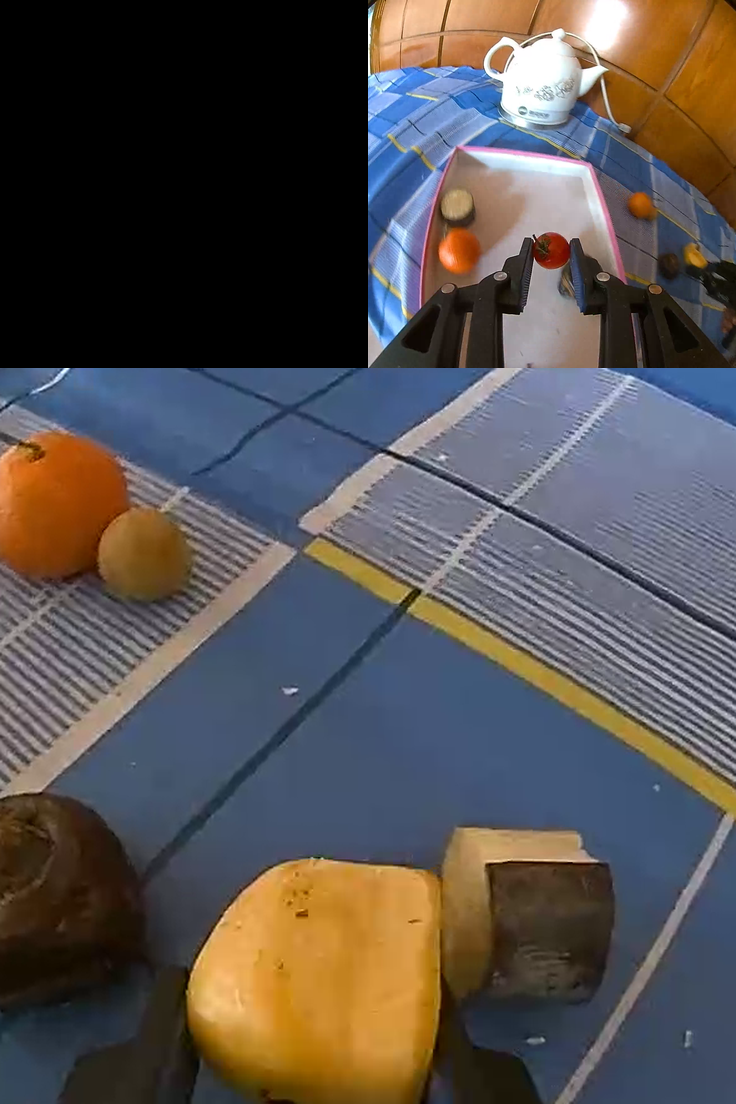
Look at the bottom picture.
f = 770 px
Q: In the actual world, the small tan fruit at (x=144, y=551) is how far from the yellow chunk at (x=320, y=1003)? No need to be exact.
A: around 13cm
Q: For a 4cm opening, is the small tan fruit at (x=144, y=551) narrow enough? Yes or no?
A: yes
